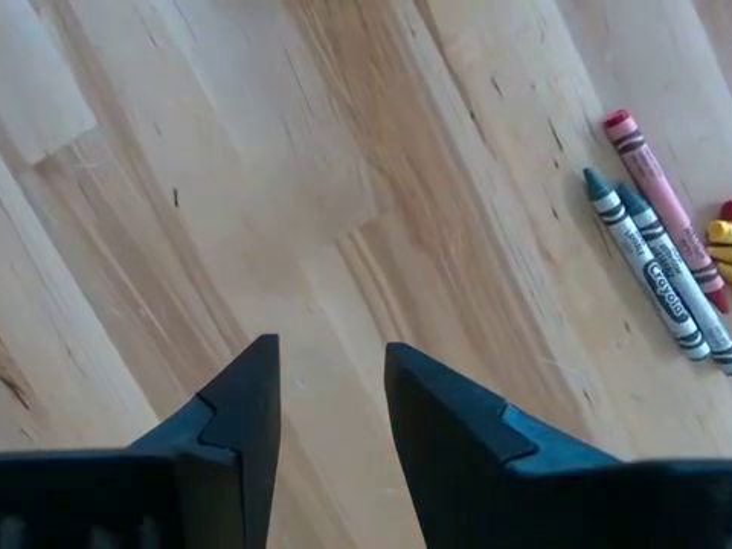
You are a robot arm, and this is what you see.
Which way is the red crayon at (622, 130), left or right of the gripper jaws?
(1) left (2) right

2

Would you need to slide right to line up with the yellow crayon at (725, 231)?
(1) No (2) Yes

2

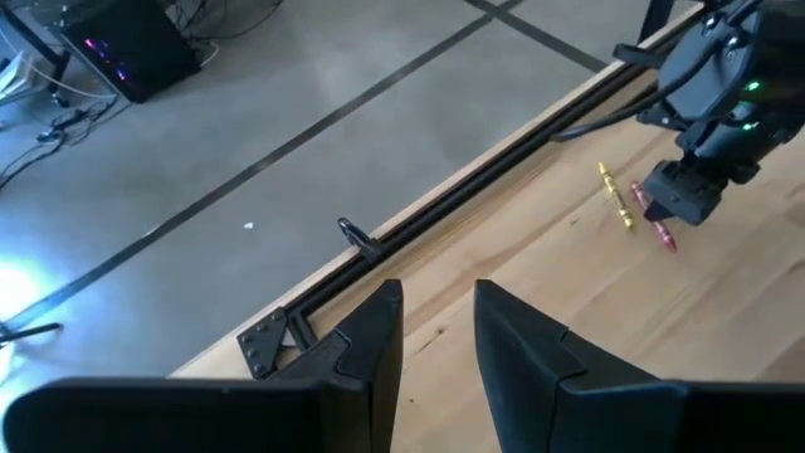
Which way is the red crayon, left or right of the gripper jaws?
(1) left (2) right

2

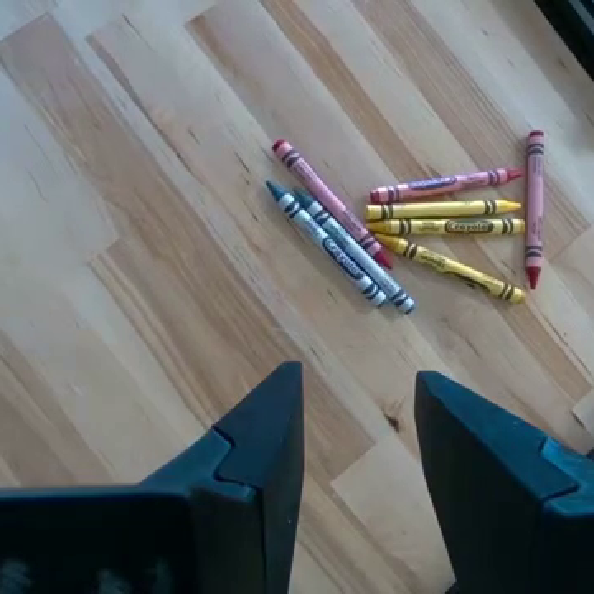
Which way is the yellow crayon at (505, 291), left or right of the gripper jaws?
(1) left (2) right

2

